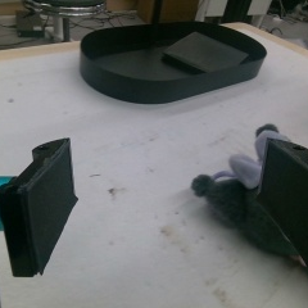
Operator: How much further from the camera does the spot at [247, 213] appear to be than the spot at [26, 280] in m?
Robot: 0.043 meters.
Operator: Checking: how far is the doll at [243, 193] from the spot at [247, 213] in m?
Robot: 0.015 meters.
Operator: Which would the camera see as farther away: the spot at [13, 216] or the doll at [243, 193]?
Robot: The doll at [243, 193].
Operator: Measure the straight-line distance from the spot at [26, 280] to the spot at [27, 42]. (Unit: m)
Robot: 2.034 meters.
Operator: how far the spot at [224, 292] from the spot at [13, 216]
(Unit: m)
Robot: 0.147 meters.
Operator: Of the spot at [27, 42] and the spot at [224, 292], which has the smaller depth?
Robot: The spot at [224, 292].
